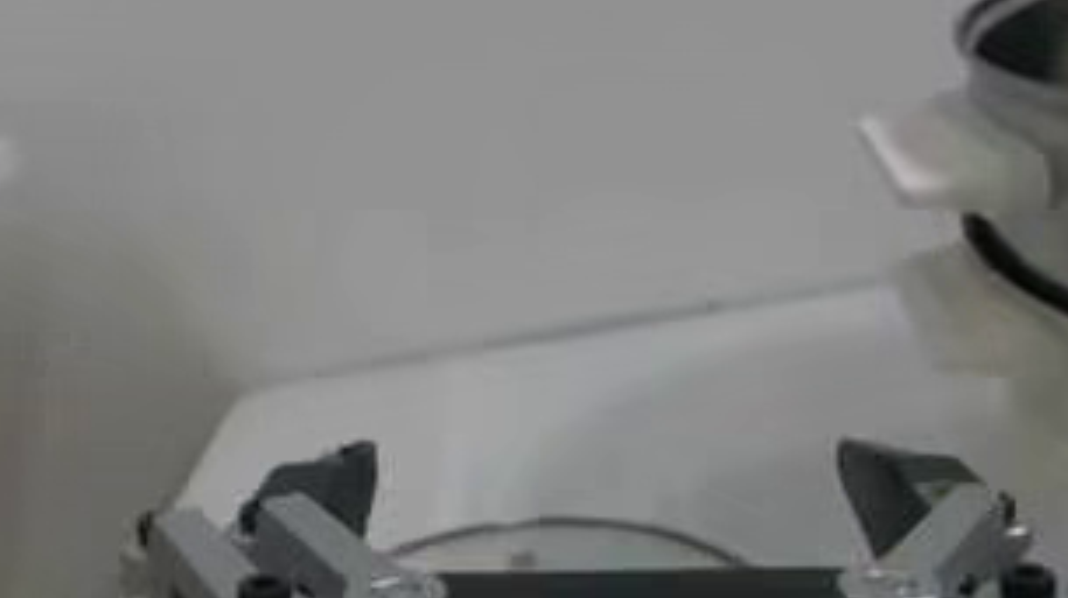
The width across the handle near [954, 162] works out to 4.3 centimetres.
